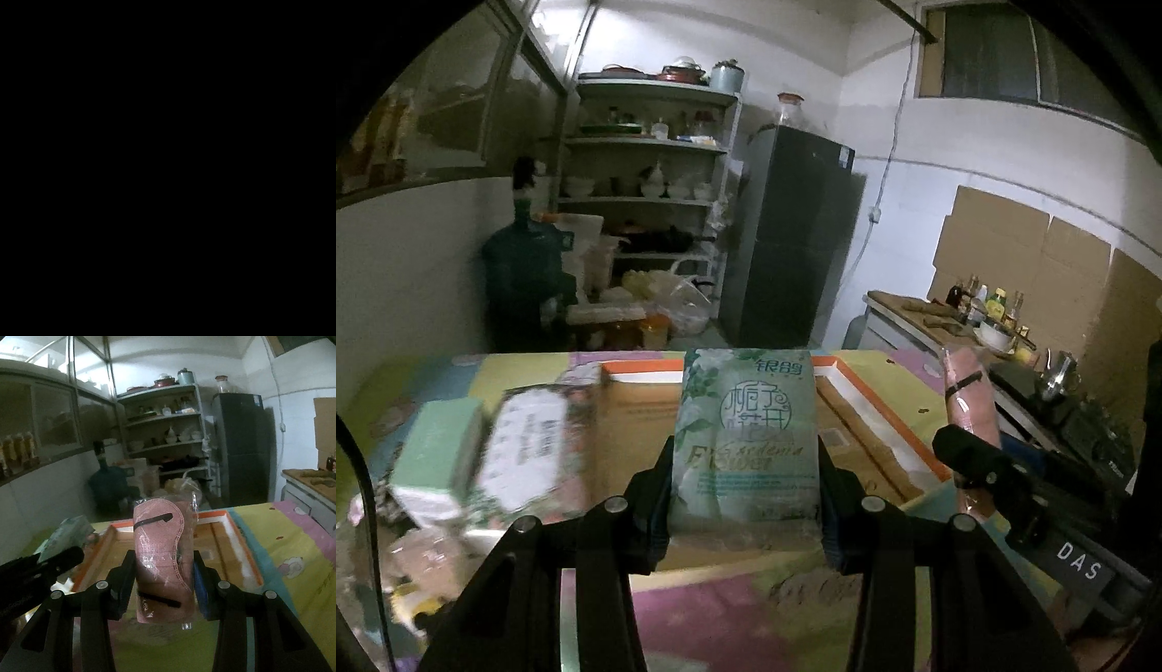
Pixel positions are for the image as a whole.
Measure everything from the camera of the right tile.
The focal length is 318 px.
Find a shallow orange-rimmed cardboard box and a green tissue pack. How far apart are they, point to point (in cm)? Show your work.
Shallow orange-rimmed cardboard box: pixel (857, 393), depth ≈ 37.5 cm
Green tissue pack: pixel (749, 434), depth ≈ 10.0 cm
Difference in the image plane ≈ 13.9 cm
Depth difference = 37.5 − 10.0 = 27.5 cm
Total distance = √(difference in the image plane² + depth difference²) = √(13.9² + 27.5²) = 30.8 cm
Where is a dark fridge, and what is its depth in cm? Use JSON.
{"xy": [796, 238], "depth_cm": 186.6}
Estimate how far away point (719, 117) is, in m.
1.663
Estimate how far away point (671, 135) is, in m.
1.657
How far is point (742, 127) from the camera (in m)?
1.787
